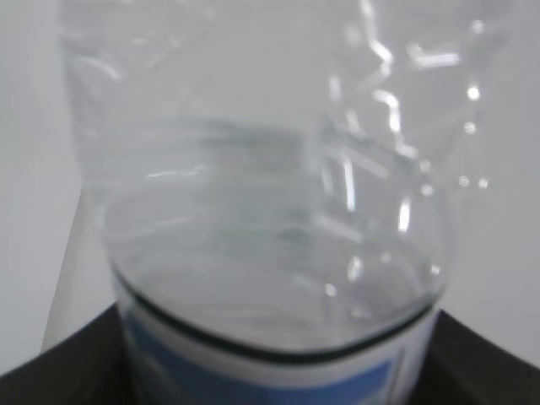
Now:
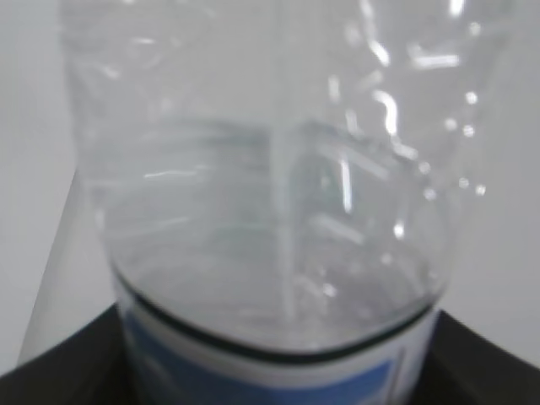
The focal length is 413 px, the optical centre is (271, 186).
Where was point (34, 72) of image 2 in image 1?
[40, 79]
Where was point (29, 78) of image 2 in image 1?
[35, 85]
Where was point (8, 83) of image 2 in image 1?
[15, 91]
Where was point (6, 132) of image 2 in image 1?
[15, 140]
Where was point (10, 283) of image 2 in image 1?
[26, 288]
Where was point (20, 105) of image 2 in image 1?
[28, 113]
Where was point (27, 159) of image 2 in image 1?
[37, 165]
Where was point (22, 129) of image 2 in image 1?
[31, 136]
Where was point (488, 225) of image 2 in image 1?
[501, 213]
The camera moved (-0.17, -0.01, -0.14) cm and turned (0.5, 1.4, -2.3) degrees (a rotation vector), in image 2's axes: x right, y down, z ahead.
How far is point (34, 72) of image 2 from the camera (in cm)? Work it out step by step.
In image 1: (40, 79)
Lens distortion: small
With the camera's turn undone = (40, 79) rotated by (-0.5, -1.4, 2.3) degrees = (32, 72)
Shift in x = 32 - 34 = -2 px, too small to triangulate
Estimated depth ≈ 41.3 cm
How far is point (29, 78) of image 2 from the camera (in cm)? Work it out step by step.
In image 1: (35, 85)
Lens distortion: small
With the camera's turn undone = (35, 85) rotated by (-0.5, -1.4, 2.3) degrees = (26, 78)
Shift in x = 26 - 29 = -3 px, too small to triangulate
Estimated depth ≈ 40.7 cm
